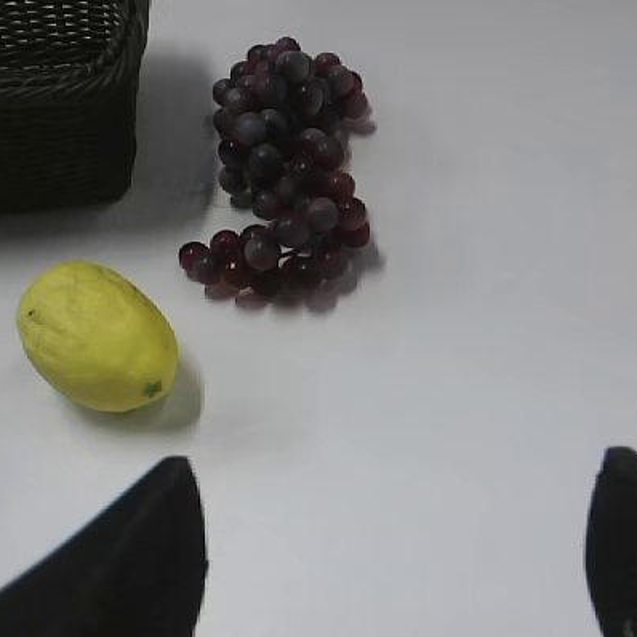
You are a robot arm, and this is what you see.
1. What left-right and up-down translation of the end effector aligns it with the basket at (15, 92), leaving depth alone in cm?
The in-plane displacement between the gripper axis and the basket amounts to 18.4 cm to the left and 3.0 cm up.
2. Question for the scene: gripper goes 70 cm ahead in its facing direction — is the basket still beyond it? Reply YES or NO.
NO.
